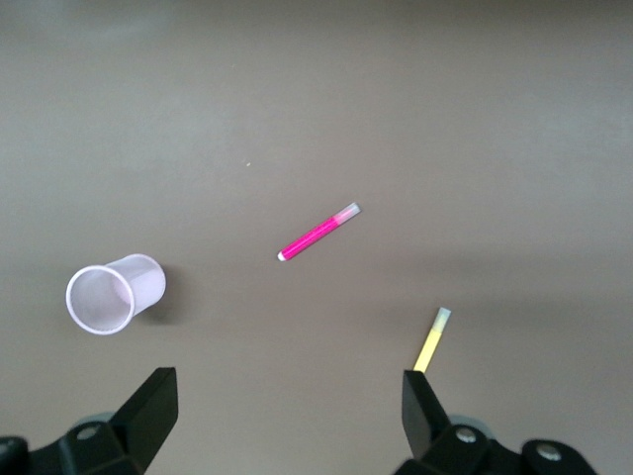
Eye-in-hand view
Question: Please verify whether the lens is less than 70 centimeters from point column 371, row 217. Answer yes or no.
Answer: Yes

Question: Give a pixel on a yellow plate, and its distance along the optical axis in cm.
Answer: I don't see any yellow plate in this image.

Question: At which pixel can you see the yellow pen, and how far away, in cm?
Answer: column 430, row 338, 55.7 centimeters

